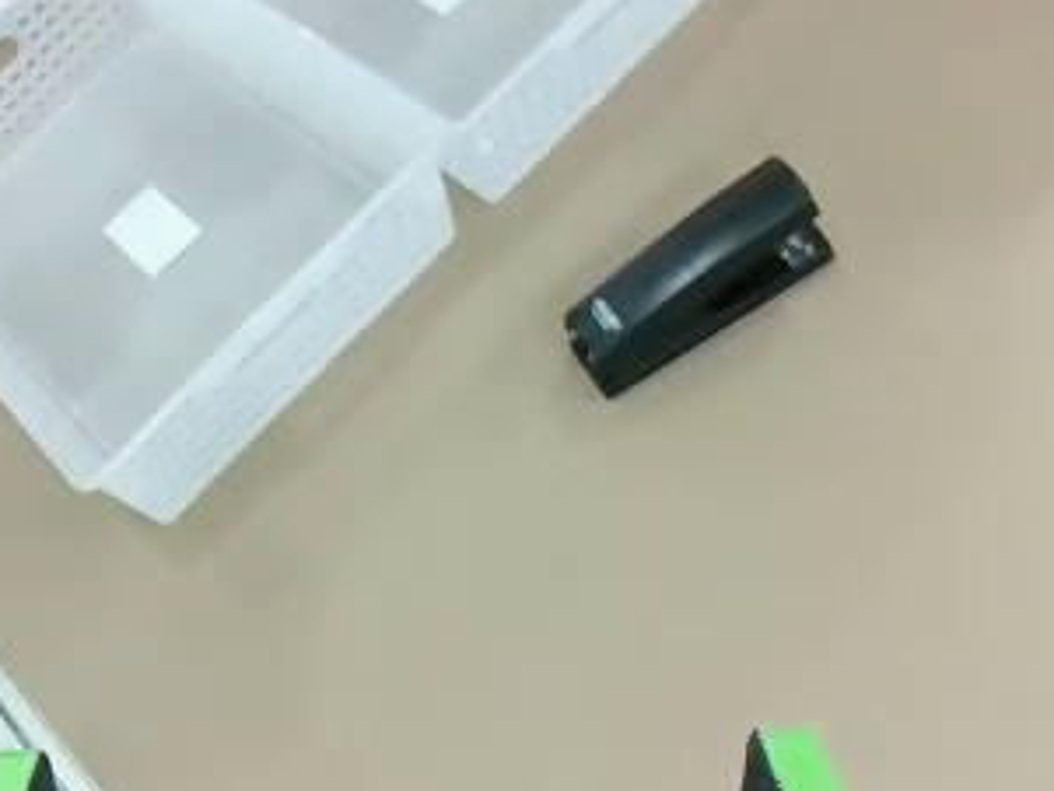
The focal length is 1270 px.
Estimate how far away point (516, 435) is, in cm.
53.6
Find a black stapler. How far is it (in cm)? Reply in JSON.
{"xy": [751, 243], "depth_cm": 49.3}
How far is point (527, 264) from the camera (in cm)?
57.2
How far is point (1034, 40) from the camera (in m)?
0.54
